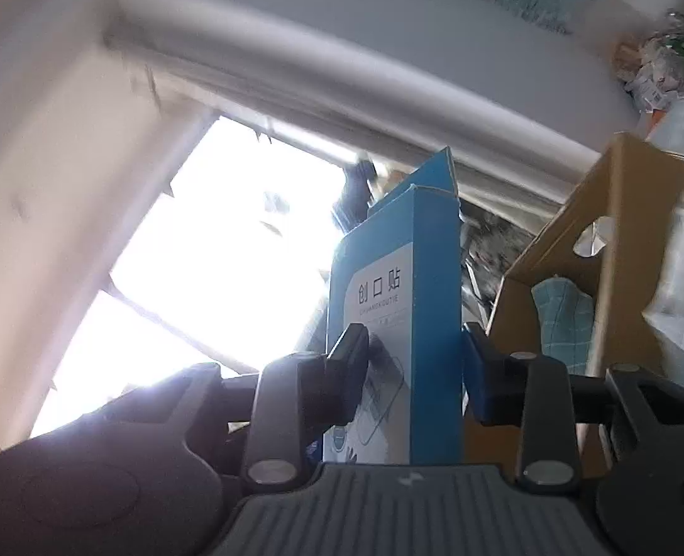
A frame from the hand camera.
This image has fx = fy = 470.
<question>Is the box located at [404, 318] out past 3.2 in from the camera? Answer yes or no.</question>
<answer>Yes</answer>
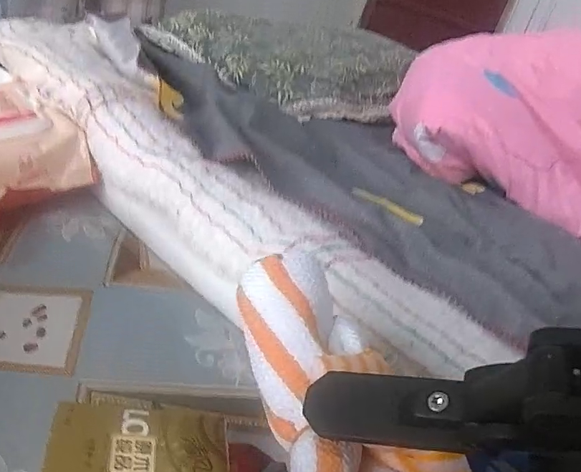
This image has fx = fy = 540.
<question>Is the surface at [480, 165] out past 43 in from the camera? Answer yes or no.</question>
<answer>No</answer>
